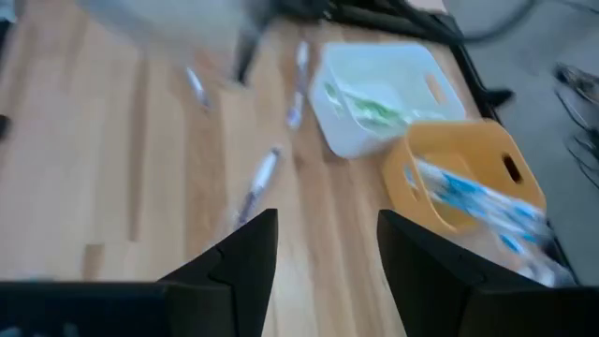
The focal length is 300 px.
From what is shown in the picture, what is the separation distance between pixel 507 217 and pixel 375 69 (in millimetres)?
277

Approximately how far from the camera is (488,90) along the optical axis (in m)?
0.589

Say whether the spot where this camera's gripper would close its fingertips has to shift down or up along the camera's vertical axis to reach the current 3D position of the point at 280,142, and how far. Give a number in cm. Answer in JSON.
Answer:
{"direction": "up", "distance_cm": 5.5}

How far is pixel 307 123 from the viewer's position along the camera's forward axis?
1.427ft

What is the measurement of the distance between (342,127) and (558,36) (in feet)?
11.939

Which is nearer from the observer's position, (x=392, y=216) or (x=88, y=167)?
(x=392, y=216)

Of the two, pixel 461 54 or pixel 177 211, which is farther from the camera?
pixel 461 54

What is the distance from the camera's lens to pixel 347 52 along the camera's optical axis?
0.422 meters

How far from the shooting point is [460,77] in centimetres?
61.5

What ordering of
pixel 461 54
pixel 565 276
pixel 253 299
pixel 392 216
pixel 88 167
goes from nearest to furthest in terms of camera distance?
pixel 253 299 < pixel 392 216 < pixel 88 167 < pixel 565 276 < pixel 461 54

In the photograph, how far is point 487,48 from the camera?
2.593 m

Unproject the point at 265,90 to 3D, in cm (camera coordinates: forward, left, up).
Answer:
(43.5, 5.0, 11.4)

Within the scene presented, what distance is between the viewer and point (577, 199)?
2092 mm

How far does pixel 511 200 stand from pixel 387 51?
0.270 m

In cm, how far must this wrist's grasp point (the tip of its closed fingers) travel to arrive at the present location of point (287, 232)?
25.4

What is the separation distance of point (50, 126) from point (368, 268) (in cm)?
38.8

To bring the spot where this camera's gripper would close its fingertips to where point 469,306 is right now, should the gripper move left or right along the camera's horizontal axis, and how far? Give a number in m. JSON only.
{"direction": "right", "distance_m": 0.022}

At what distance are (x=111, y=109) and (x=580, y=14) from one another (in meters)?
4.054

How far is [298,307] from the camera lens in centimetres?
32.4

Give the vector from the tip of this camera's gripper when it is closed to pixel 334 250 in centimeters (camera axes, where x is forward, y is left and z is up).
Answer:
(25.6, -3.1, -7.8)

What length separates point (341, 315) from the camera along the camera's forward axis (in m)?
0.335

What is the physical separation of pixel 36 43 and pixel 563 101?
347.9 centimetres

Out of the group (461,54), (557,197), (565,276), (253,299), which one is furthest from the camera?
(557,197)

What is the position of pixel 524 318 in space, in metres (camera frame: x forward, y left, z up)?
(0.045, -0.034, -0.022)

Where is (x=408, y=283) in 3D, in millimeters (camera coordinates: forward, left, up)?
(82, -29, -31)

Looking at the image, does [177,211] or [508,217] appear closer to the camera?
[177,211]

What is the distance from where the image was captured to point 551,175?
2.109 m
